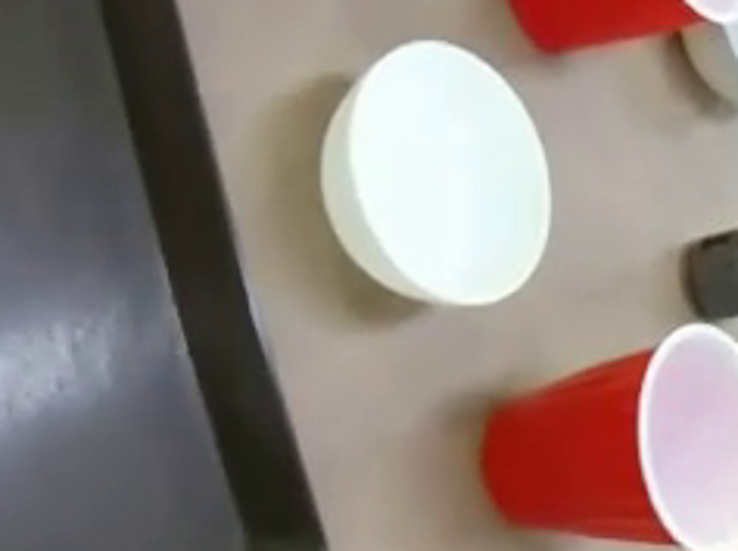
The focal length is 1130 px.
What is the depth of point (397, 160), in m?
0.445
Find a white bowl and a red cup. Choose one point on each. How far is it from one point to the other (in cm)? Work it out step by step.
White bowl: at (431, 166), depth ≈ 45.8 cm
Red cup: at (646, 446), depth ≈ 42.1 cm
Offset in the image plane ≈ 13.6 cm
Depth offset = 45.8 − 42.1 = 3.7 cm
Total distance = √(offset in the image plane² + depth offset²) = √(13.6² + 3.7²) = 14.1 cm
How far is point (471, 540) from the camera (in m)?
0.485
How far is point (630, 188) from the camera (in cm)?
63.5
